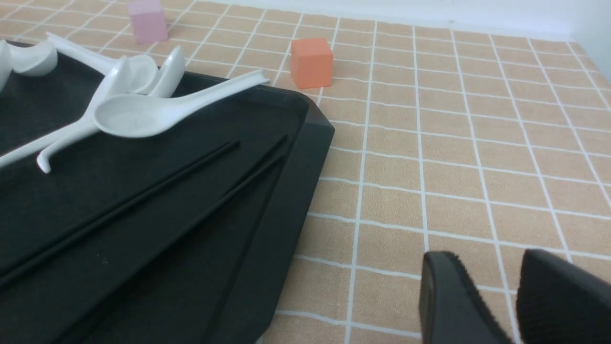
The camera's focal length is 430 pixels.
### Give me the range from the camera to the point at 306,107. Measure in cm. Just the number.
40.5

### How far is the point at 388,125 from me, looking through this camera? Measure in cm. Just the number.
41.3

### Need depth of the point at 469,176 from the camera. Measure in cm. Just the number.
36.1

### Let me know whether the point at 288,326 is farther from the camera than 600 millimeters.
no

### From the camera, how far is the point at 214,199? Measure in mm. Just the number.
326

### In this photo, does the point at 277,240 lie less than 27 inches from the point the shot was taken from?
yes

